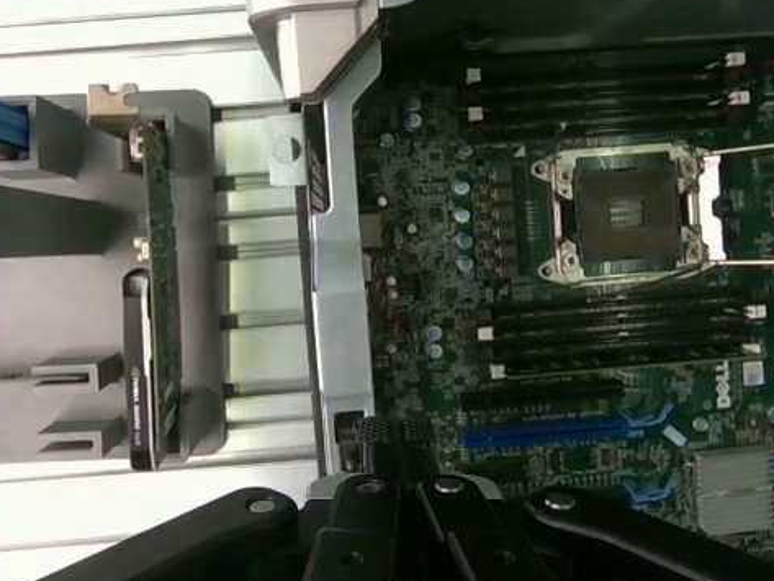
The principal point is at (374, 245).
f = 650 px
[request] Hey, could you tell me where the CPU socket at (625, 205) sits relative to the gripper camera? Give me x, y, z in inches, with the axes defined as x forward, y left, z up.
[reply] (13.9, -5.4, 0.9)
